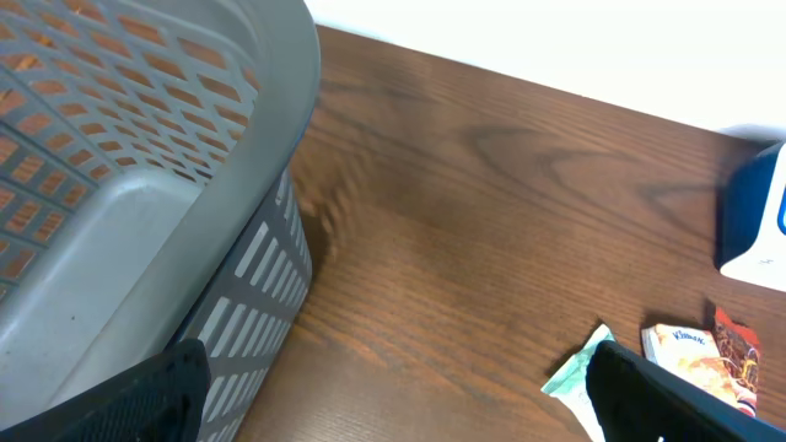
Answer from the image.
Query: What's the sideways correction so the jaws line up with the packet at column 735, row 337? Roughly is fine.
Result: Estimate: 30 cm right.
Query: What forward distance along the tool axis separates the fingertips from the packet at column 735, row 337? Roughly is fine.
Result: 20 cm along the approach axis.
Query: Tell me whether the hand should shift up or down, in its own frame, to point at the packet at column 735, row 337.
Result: You'd move down.
